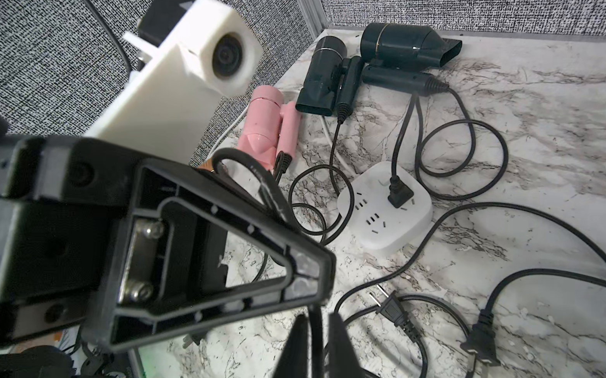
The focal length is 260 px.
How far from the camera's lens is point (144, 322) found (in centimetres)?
9.6

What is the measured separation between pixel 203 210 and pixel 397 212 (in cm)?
25.5

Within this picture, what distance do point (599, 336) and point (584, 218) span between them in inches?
4.06

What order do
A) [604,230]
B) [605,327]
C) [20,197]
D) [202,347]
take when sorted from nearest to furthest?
[20,197], [605,327], [604,230], [202,347]

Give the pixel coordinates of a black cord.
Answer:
(315, 343)

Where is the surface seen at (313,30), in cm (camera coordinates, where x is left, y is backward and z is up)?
(-3.1, -73.9, 42.9)

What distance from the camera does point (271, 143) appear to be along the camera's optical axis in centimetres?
46.9

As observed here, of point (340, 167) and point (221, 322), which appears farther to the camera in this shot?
point (340, 167)

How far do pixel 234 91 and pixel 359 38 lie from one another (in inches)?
22.49

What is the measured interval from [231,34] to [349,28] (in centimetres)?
67.1

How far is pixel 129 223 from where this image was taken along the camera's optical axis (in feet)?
0.310

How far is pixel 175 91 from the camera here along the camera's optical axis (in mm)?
117

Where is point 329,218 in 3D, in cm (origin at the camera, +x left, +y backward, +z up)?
(-3.9, -38.0, -4.0)

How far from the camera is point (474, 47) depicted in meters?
0.418

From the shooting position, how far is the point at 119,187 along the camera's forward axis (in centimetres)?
9.3

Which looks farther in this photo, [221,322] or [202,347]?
[202,347]

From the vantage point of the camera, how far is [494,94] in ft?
1.178

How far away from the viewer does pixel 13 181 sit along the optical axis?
0.079 m
